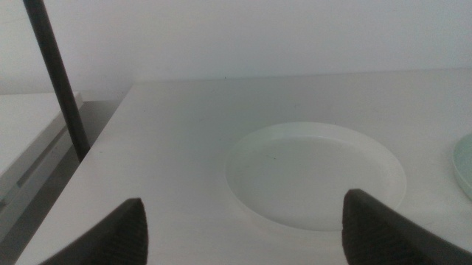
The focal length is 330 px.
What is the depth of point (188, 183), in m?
0.376
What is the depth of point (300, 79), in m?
0.634
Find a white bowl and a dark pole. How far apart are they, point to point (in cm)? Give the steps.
White bowl: at (317, 173), depth ≈ 38.1 cm
Dark pole: at (54, 81), depth ≈ 39.0 cm
Difference across the image ≈ 32.1 cm
Depth difference = 39.0 - 38.1 = 0.9 cm
Straight-line distance = √(difference across the image² + depth difference²) = √(32.1² + 0.9²) = 32.1 cm
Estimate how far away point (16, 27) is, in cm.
59.0
